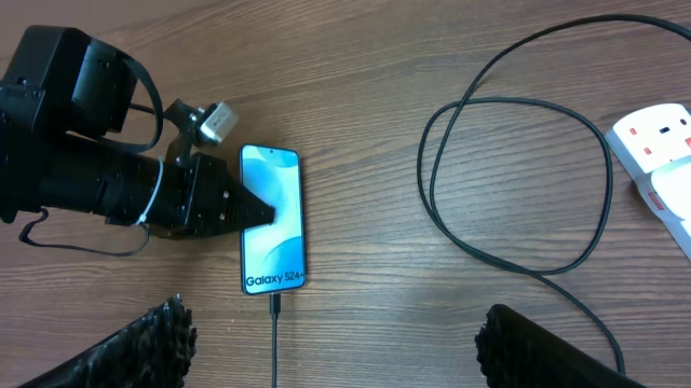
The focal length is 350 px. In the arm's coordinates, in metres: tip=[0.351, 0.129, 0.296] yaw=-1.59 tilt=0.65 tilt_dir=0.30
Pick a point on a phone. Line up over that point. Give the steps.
Phone: at (272, 243)
Spot straight below the gripper: (407, 273)
Gap right in the image ~ -0.141 m
Gap up in the image ~ 0.031 m
Image right, in the arm's axes = (cos(yaw), sin(yaw)) = (cos(-1.59), sin(-1.59)) = (-0.019, -1.000)
Image up, in the arm's axes = (-sin(yaw), cos(yaw)) = (1.000, -0.019)
Move = gap right * image right + gap up * image up = -0.141 * (-0.019, -1.000) + 0.031 * (1.000, -0.019) = (0.034, 0.140) m
New position = tip + move = (0.351, 0.129) + (0.034, 0.140) = (0.385, 0.269) m
Length of the move = sqrt(0.034**2 + 0.140**2) = 0.144 m
Lined up before the move (within 0.02 m)? 0.144 >= 0.02, so no
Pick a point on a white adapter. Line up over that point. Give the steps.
White adapter: at (649, 136)
Spot straight below the gripper: (407, 273)
Gap right in the image ~ 0.230 m
Gap up in the image ~ 0.131 m
Image right, in the arm's axes = (cos(yaw), sin(yaw)) = (cos(-1.59), sin(-1.59)) = (-0.019, -1.000)
Image up, in the arm's axes = (-sin(yaw), cos(yaw)) = (1.000, -0.019)
Move = gap right * image right + gap up * image up = 0.230 * (-0.019, -1.000) + 0.131 * (1.000, -0.019) = (0.127, -0.232) m
New position = tip + move = (0.351, 0.129) + (0.127, -0.232) = (0.478, -0.103) m
Length of the move = sqrt(0.127**2 + (-0.232)**2) = 0.264 m
Lined up before the move (within 0.02 m)? 0.264 >= 0.02, so no
